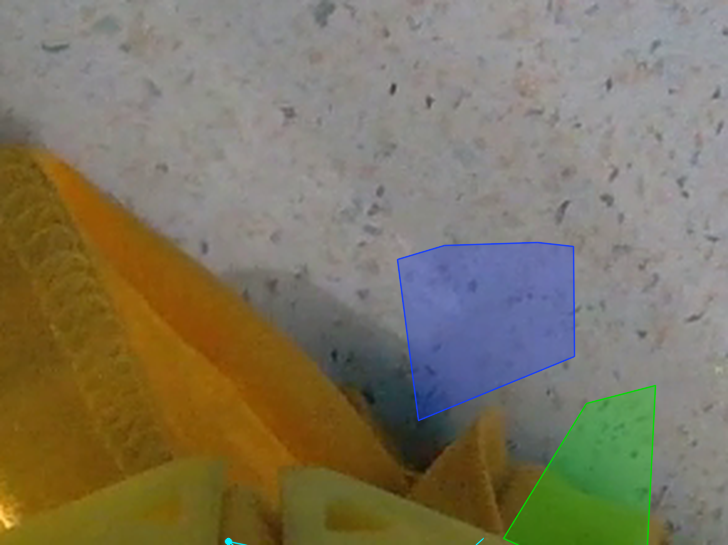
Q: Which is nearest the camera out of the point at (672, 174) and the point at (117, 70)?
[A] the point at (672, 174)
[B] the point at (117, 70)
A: [B] the point at (117, 70)
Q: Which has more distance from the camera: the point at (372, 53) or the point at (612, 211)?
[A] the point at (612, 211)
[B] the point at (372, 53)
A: [A] the point at (612, 211)
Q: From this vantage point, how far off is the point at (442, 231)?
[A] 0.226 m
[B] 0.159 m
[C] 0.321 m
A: [B] 0.159 m
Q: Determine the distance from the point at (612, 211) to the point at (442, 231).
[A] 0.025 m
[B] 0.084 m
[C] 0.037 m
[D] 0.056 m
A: [C] 0.037 m
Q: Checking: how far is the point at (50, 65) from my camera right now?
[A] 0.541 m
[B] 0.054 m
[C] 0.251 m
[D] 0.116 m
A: [D] 0.116 m
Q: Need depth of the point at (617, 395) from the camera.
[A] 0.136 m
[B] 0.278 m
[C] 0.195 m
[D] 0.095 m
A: [C] 0.195 m
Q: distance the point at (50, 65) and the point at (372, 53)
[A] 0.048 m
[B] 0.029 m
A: [A] 0.048 m
